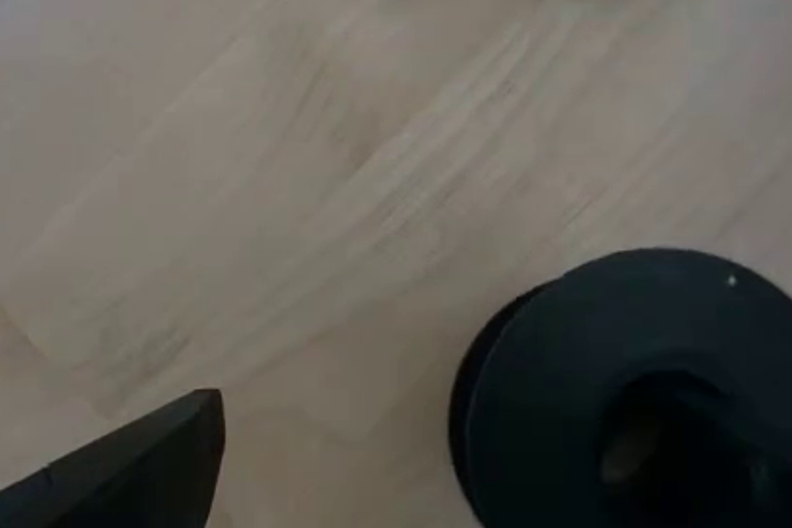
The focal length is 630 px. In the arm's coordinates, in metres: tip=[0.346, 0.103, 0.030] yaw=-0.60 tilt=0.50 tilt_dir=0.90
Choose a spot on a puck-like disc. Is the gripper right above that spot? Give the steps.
Puck-like disc: pixel (652, 430)
Going straight down, the gripper lands at: (422, 415)
Offset right in the image ≈ 0.036 m
Offset up in the image ≈ -0.002 m
Image right, in the arm's axes = (cos(yaw), sin(yaw)) = (cos(-0.60), sin(-0.60)) = (0.825, -0.565)
Image up, in the arm's axes = (-sin(yaw), cos(yaw)) = (0.565, 0.825)
Move = offset right · image right + offset up · image up = 0.036 · (0.825, -0.565) + (-0.002) · (0.565, 0.825) = (0.029, -0.022) m
Goal = tip + move = (0.346, 0.103) + (0.029, -0.022) = (0.375, 0.081) m
Distance to move = √(0.029² + (-0.022)²) = 0.036 m
Lined up (within 0.02 m)? 0.036 ≥ 0.02, so no
